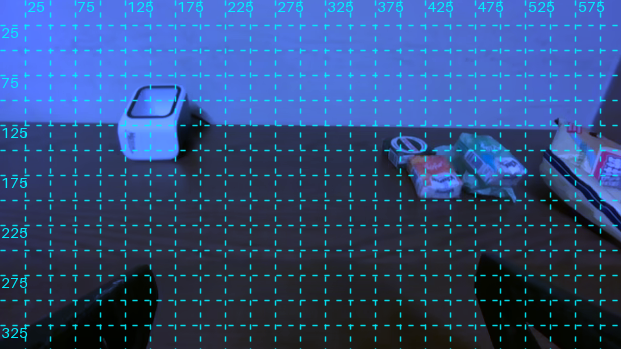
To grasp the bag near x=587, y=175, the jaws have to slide right.
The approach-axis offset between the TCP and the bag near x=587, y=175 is 25.7 centimeters.
